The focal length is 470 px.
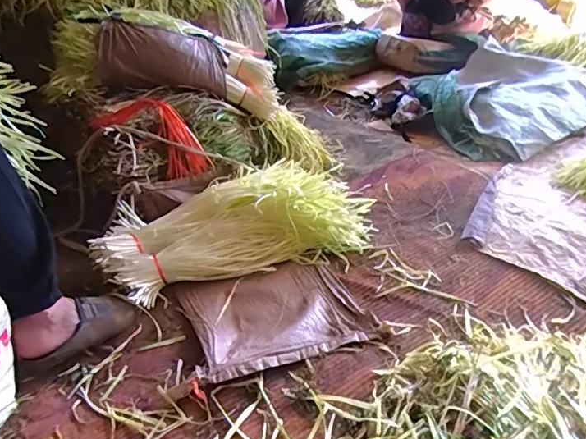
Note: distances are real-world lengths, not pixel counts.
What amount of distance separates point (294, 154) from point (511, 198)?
0.625 meters

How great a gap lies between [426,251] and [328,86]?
1341 mm

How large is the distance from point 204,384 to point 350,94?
172.3 centimetres

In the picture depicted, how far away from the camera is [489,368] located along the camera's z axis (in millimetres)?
743

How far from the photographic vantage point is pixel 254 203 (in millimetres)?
1068

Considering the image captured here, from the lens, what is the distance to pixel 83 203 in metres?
1.224

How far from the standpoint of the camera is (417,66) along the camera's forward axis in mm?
2192

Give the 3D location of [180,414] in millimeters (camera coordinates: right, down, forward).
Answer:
(-187, 324, 783)

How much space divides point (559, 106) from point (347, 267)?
1.162 meters

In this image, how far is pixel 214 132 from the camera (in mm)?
1246

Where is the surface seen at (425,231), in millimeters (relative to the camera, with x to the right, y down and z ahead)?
(338, 31, 1184)

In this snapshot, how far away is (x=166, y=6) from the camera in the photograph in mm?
1588

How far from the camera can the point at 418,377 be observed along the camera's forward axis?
0.789 metres

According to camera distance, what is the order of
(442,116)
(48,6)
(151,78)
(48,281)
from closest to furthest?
(48,281)
(151,78)
(48,6)
(442,116)

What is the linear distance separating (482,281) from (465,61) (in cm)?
152.6

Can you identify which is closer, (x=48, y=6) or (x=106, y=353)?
(x=106, y=353)

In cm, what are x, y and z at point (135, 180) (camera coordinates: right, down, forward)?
(-38.5, -9.6, 114.0)

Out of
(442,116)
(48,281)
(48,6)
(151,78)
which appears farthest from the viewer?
(442,116)

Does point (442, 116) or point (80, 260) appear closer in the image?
point (80, 260)

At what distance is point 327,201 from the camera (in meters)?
1.088

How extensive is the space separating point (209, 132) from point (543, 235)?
2.889 feet

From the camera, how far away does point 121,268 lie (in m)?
0.982

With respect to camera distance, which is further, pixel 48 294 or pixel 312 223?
pixel 312 223
